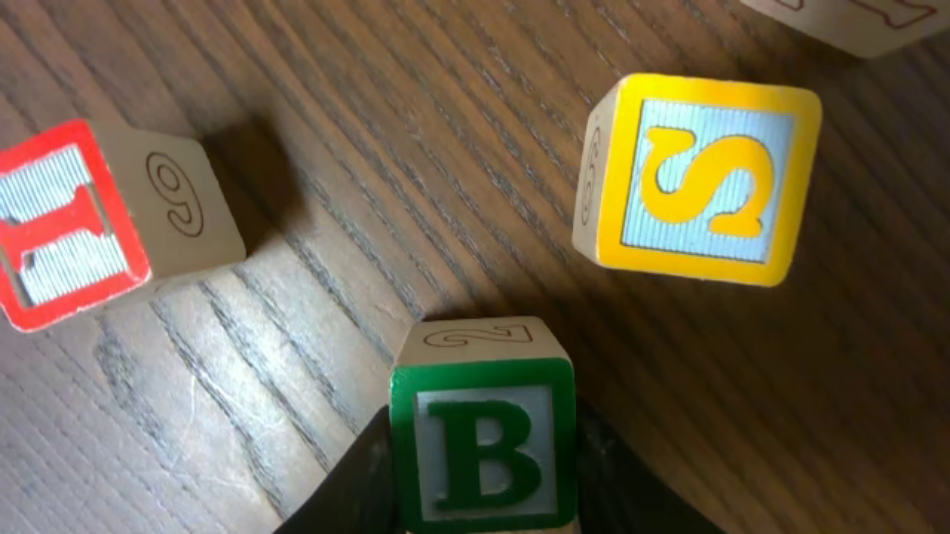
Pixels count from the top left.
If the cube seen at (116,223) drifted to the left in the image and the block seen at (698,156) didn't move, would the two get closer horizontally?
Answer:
no
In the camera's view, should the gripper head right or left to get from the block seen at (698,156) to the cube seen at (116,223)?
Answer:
left
